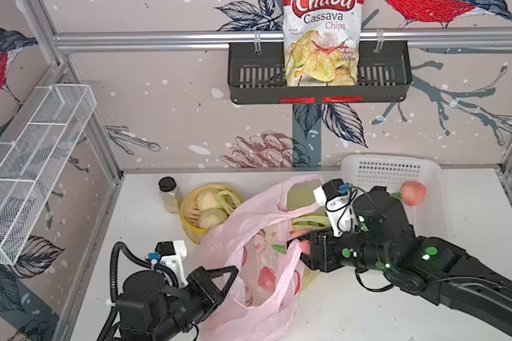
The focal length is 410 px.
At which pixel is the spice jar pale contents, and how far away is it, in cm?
(170, 193), 107.2 cm
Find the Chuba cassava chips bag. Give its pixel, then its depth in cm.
(322, 42), 87.0 cm
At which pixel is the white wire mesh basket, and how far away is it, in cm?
(20, 172), 80.0 cm
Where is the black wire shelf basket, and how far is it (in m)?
(256, 71), 0.958 m
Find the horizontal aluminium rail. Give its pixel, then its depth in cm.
(473, 37), 96.7 cm
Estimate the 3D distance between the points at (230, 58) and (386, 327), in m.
0.695
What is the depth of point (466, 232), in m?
1.095
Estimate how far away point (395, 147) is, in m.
1.233
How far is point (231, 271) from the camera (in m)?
0.748
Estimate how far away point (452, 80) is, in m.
1.091
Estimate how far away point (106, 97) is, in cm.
108.5
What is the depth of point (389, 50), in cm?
94.6
